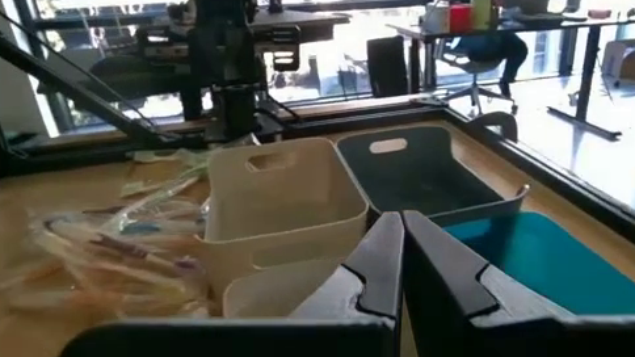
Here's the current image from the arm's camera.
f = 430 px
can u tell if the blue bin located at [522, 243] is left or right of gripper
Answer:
right
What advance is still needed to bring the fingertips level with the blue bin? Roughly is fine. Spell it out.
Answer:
twenty-one centimetres
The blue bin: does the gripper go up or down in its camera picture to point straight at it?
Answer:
down
